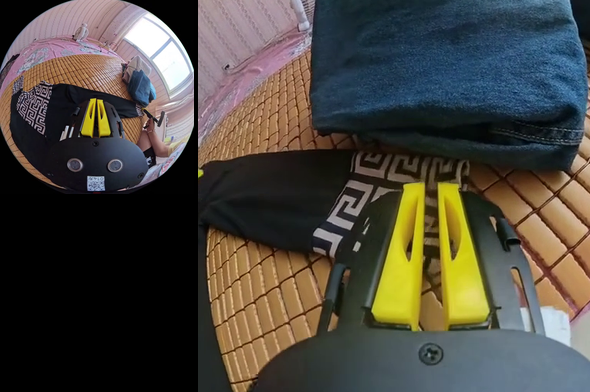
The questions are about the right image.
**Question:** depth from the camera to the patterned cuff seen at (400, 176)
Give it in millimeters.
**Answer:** 185

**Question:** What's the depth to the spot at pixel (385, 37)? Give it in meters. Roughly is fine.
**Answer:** 0.17

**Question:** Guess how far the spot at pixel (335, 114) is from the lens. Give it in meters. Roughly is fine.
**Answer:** 0.17

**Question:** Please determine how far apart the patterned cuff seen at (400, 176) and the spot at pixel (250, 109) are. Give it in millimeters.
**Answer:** 497

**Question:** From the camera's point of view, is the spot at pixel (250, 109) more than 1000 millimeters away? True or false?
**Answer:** False

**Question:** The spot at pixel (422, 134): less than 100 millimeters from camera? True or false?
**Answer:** False

